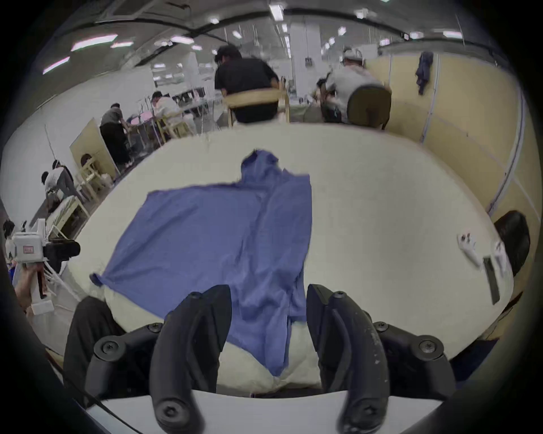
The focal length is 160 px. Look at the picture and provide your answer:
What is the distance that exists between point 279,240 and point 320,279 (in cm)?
11.3

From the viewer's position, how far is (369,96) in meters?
0.83

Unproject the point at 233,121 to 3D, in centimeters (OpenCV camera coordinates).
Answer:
(-35.2, -87.0, 127.0)

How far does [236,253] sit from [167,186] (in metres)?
0.45

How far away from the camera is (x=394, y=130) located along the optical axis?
57.99 inches

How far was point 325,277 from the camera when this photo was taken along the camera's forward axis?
26.2cm

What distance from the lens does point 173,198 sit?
0.47 meters

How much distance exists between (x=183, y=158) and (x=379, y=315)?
3.073ft

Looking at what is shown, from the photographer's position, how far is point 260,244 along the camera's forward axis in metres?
0.32

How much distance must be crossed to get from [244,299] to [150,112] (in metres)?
4.23

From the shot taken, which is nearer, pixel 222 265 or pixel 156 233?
pixel 222 265

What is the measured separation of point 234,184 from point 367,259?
40.5 cm

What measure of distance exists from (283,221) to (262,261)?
0.350 feet

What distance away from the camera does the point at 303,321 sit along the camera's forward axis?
216 millimetres

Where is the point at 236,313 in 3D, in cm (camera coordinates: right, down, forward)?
(-5.7, 15.6, 22.6)

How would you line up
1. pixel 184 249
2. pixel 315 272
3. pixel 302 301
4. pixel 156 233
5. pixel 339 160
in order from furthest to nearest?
pixel 339 160, pixel 156 233, pixel 184 249, pixel 315 272, pixel 302 301

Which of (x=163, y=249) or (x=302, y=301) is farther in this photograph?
(x=163, y=249)

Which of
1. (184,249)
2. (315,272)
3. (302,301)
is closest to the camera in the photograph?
(302,301)

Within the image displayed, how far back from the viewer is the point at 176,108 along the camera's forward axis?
2.30 metres

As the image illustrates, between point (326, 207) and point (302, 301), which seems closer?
point (302, 301)

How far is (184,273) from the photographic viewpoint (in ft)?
0.92

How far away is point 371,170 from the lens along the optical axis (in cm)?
47.8

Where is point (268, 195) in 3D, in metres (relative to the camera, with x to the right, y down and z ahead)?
(-0.009, -0.057, 0.413)
